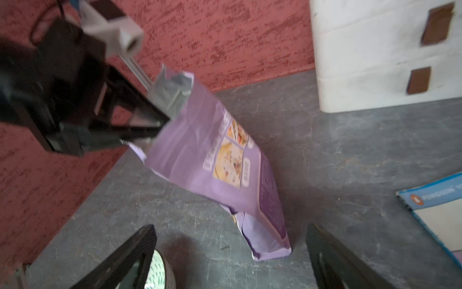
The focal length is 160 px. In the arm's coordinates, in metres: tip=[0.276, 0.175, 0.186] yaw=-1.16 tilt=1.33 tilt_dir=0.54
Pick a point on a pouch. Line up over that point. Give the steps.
Pouch: at (212, 160)
Where the gripper would land: (291, 287)
Error right in the image: about -0.019 m
Error up in the image: about 0.064 m
Image right, in the arm's axes = (cos(yaw), sin(yaw)) = (cos(-1.16), sin(-1.16)) = (0.399, -0.917)
Image up, in the arm's axes = (-sin(yaw), cos(yaw)) = (0.917, 0.399)
Move = error right * image right + error up * image up = -0.019 * (0.399, -0.917) + 0.064 * (0.917, 0.399) = (0.051, 0.043) m
New position = tip + move = (0.276, 0.175) + (0.051, 0.043) = (0.327, 0.218) m
Distance to move = sqrt(0.051^2 + 0.043^2) = 0.067 m
Lined up to begin with (within 0.02 m)? 0.067 >= 0.02, so no
